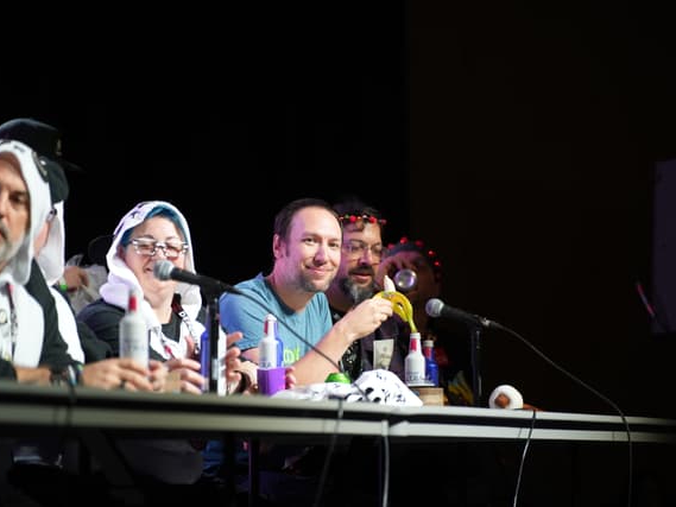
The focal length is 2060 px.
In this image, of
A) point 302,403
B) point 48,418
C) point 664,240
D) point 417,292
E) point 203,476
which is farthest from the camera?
point 417,292

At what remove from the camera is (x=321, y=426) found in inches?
187

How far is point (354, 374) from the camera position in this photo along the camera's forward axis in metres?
8.03

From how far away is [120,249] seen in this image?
22.6ft

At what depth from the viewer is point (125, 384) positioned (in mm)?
4536

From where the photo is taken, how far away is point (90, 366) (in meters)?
4.52

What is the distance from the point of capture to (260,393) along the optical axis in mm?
6219

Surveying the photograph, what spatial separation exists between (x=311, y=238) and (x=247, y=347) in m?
0.75

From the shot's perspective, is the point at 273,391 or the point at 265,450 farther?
the point at 265,450

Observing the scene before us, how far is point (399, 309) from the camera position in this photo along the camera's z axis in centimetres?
748

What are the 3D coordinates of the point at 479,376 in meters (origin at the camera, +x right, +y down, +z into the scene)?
(0.46, 0.40, 6.68)

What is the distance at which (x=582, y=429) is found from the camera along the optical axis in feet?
22.9

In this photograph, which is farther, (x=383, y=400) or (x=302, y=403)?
(x=383, y=400)

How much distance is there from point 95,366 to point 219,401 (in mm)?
418

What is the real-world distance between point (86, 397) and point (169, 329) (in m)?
3.20

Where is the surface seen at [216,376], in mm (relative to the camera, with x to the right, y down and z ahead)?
(-300, 306, 5110)

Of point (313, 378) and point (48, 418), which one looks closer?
point (48, 418)

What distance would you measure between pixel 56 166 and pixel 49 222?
0.24 metres

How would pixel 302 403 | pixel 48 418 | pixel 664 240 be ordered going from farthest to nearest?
pixel 664 240, pixel 302 403, pixel 48 418

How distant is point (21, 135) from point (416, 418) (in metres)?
1.77

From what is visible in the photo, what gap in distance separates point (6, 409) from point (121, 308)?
315 centimetres

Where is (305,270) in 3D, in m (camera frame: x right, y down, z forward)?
(-0.13, 0.07, 8.08)

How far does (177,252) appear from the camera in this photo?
6.88 metres
